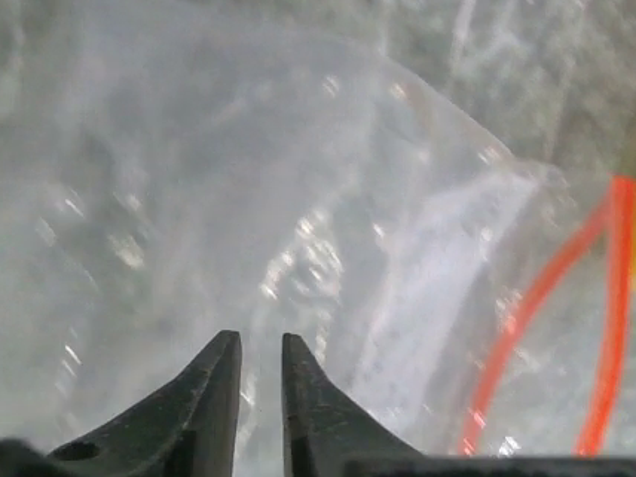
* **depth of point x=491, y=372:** 32.0 centimetres
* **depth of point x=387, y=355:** 27.1 centimetres
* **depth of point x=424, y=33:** 22.7 centimetres
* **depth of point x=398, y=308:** 26.5 centimetres
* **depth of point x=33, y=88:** 16.0 centimetres
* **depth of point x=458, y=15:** 23.2 centimetres
